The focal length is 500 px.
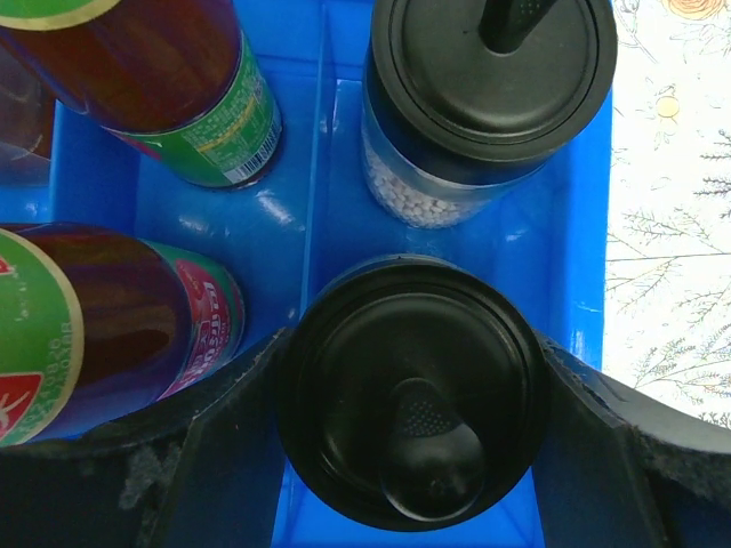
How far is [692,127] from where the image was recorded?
23.2 cm

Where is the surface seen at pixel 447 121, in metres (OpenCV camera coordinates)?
(0.019, -0.036, 0.116)

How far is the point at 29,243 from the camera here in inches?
3.75

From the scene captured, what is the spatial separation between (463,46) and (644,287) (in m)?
0.172

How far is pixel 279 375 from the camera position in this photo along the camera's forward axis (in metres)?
0.117

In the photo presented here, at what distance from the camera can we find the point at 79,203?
179 mm

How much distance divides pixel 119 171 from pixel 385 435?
162 millimetres

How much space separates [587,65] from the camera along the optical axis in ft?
0.380

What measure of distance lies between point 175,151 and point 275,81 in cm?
8.1

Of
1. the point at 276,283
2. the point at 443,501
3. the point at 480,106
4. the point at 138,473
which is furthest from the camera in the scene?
the point at 276,283

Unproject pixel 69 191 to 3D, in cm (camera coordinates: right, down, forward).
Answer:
(-9.8, -2.7, 17.3)

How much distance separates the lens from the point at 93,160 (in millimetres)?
185

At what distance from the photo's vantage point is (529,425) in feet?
0.354

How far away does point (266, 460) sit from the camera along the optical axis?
11.4cm

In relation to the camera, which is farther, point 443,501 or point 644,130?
point 644,130

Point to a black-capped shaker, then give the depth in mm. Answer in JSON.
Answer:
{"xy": [414, 343], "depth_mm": 107}

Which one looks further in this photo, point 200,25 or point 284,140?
point 284,140

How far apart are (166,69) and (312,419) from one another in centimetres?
8.7
